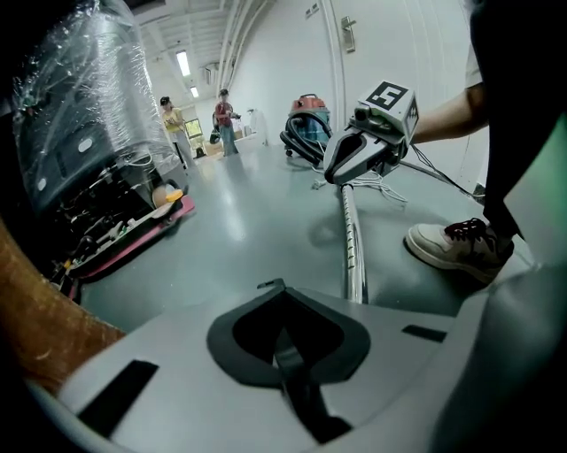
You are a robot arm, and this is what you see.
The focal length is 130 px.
Tell me if the point at <166, 221> is nearer to the camera than 60 centimeters. Return a boolean. -> True
Would you say the point at <210, 114> is behind the point at <294, 197>, depth-wise, from the camera's view? Return a boolean. -> True
Compute the depth of the point at <172, 227> in camera coordinates. -> 42.4 centimeters
Check which of the point at <275, 201> and the point at <363, 157> is farther from the camera. -> The point at <275, 201>
What is the true 3D distance from the point at <166, 221> to the point at <275, 201>? -> 37.2 centimeters
camera to the point at <171, 260> distance pls -> 29.5 centimeters
How much distance lies between the point at <210, 114> and the point at <171, 260>, point to point? -> 657.5 centimeters
